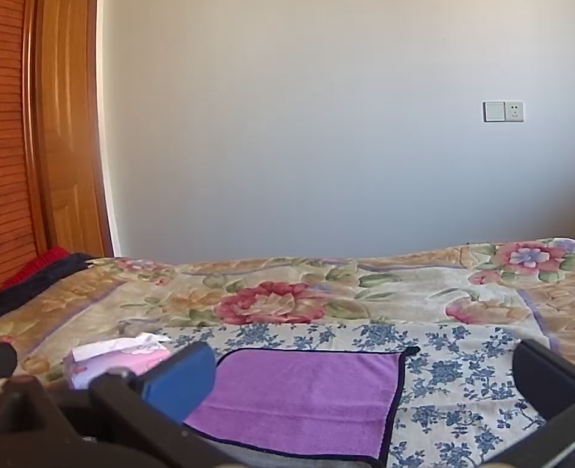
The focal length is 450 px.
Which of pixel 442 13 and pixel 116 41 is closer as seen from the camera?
pixel 442 13

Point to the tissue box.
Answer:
[115, 357]

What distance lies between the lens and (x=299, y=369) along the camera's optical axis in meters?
0.650

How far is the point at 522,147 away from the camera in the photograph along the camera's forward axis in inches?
66.41

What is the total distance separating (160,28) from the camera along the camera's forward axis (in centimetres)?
203.9

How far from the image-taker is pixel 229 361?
2.301 ft

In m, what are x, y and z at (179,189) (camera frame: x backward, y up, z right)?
(-2.175, 0.217, -0.535)

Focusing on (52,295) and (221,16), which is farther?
(221,16)

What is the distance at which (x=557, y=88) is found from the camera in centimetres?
158.8

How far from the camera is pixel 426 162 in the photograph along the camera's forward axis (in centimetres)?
182.3

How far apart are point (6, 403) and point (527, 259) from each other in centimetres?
114.6

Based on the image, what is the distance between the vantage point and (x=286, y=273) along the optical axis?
1.184m

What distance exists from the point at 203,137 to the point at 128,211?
0.592 meters

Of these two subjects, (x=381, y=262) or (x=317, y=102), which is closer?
(x=381, y=262)

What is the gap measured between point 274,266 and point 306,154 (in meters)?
0.861

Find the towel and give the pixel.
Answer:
[303, 400]

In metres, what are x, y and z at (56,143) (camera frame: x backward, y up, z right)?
(-1.899, 0.416, -1.106)

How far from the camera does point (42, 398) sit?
0.077 meters

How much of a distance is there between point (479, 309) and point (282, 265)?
0.573 metres
